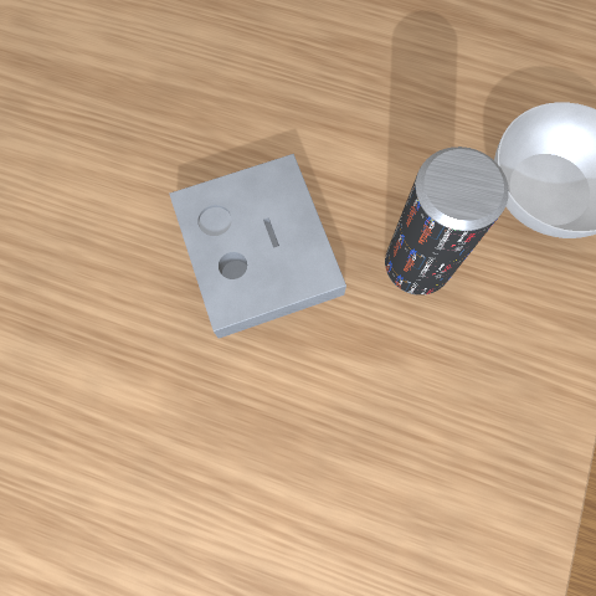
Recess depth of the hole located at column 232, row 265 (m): 0.02 m
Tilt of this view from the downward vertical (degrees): 16 degrees
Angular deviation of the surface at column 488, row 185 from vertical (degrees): 90 degrees
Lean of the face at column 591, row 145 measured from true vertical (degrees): 38 degrees
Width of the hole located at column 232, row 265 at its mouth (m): 0.02 m
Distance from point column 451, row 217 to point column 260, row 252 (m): 0.16 m
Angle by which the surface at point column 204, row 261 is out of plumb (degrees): 90 degrees
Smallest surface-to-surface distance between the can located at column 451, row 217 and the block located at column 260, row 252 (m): 0.04 m
